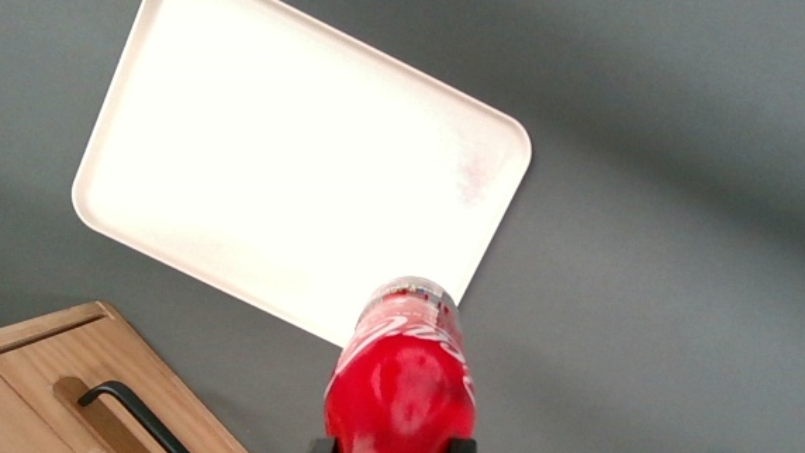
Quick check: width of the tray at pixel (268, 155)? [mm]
264 millimeters

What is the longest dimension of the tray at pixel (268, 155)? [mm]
378 millimeters

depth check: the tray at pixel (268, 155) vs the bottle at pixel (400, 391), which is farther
the tray

